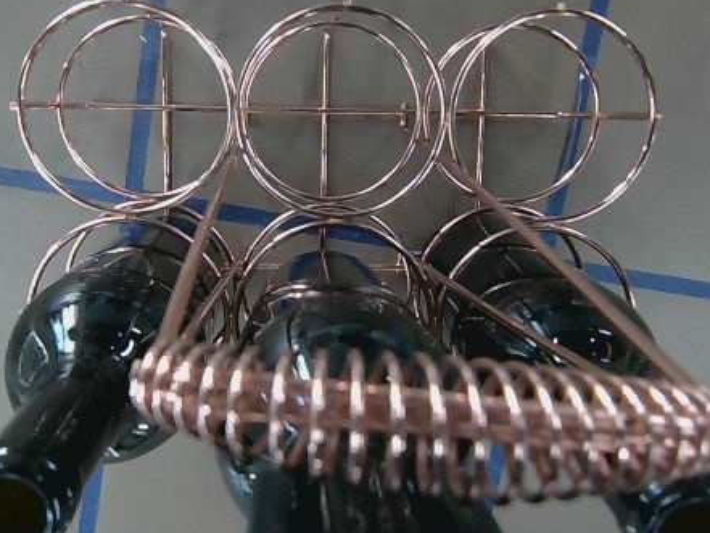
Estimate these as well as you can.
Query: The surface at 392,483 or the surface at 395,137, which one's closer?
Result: surface at 392,483
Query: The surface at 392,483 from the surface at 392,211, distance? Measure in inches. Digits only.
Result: 11.6
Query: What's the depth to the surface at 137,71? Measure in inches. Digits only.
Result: 15.7
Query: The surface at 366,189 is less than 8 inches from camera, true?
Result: No.
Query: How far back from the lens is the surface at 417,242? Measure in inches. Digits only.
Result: 16.9
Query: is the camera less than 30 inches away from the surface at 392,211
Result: Yes.
